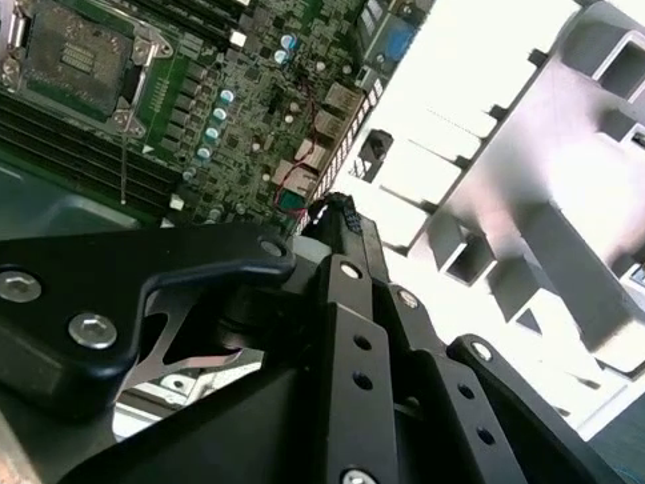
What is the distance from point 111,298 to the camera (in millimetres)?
81

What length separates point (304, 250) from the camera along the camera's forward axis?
0.443 ft

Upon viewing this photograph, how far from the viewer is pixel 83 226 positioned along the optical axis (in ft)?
1.149

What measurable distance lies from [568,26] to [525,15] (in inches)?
1.10

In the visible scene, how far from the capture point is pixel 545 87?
344mm

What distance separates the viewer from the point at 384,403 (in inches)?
3.25

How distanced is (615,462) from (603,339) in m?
1.817

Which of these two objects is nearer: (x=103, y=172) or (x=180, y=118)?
(x=180, y=118)

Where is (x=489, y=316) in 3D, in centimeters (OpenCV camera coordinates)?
(13.8, 6.2, 43.8)

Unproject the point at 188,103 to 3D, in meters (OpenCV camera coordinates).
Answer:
(-0.083, -0.086, 0.329)

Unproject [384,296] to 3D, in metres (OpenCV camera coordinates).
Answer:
(0.015, 0.013, 0.128)

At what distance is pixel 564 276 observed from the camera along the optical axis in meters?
0.330

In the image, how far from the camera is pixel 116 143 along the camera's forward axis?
348 millimetres

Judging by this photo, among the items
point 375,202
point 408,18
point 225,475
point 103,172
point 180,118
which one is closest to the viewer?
point 225,475

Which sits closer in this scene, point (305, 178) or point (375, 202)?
point (305, 178)

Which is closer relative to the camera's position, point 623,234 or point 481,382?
point 481,382

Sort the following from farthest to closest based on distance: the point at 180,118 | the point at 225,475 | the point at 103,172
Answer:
1. the point at 103,172
2. the point at 180,118
3. the point at 225,475

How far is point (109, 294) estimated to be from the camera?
0.082 metres

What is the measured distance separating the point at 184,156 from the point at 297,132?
0.255 feet

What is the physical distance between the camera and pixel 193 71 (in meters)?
0.319

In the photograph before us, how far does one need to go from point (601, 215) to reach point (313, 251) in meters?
0.323

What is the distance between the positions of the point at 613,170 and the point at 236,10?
0.888ft

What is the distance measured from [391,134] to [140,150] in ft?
0.712
